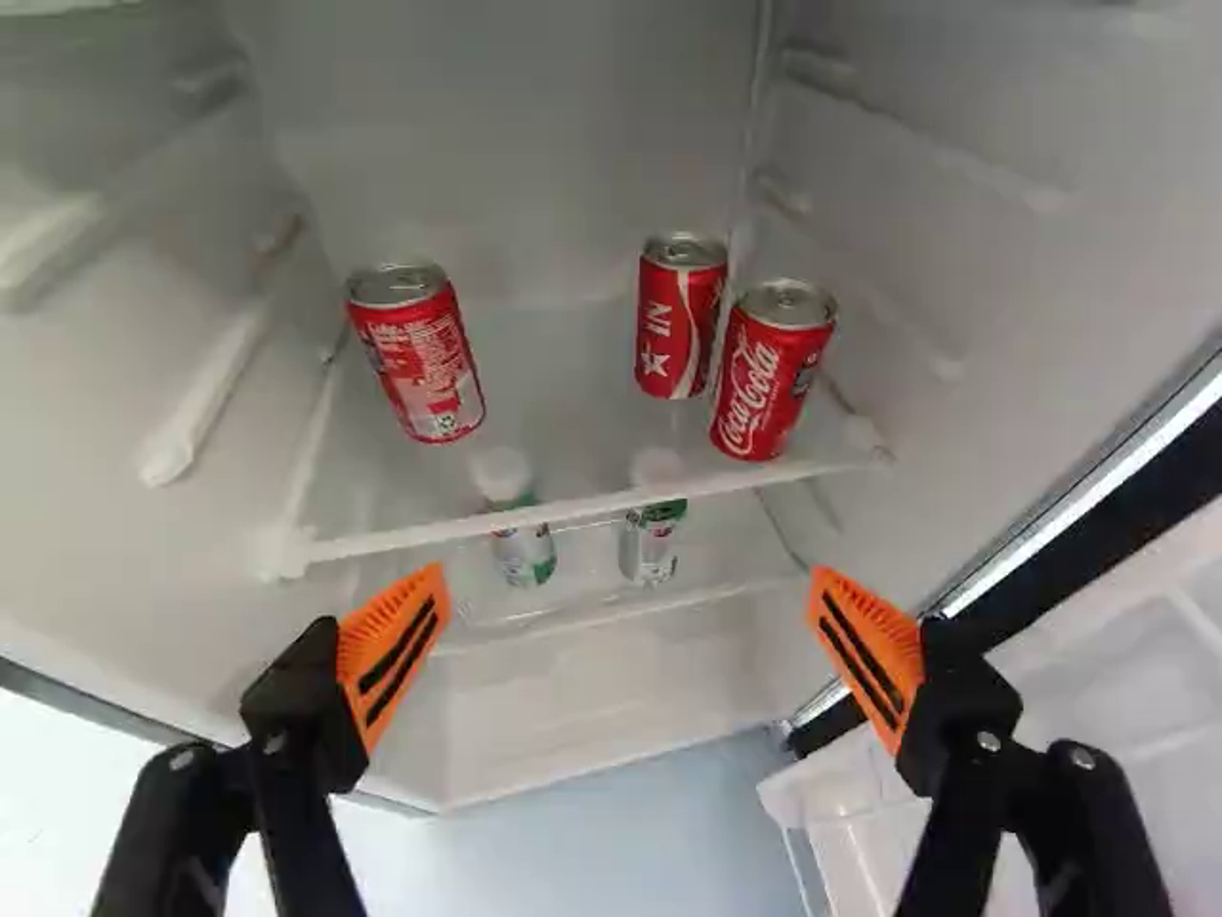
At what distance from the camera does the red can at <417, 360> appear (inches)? 10.2 inches.
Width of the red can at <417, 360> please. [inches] 2.1 inches.
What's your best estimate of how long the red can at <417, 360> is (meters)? 0.110 meters.
